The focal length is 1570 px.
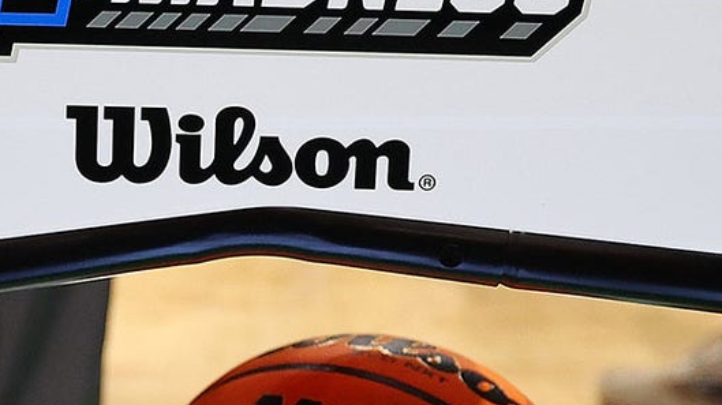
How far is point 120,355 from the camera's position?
2098 millimetres

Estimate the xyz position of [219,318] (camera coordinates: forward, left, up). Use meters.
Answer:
(2.19, 0.20, -0.16)

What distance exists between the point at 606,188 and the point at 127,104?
0.68 ft

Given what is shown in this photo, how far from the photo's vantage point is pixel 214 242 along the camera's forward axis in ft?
2.33

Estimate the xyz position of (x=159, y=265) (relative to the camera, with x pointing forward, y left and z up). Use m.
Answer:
(0.72, 0.09, -0.03)

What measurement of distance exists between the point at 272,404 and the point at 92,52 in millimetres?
232

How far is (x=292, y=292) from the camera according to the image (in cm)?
225

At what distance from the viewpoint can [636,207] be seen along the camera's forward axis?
0.68m

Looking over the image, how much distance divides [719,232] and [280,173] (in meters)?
0.19

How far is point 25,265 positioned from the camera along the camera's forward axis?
2.31 ft

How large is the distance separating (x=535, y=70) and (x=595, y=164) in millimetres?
48

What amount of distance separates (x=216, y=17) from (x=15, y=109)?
9 centimetres

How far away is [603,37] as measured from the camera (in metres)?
0.67

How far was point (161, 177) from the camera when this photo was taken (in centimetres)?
67

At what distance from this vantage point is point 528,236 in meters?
0.71

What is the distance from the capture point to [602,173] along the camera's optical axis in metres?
0.68

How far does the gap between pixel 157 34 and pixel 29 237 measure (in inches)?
4.4

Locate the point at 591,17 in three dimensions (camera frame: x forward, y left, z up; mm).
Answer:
(663, -96, 77)
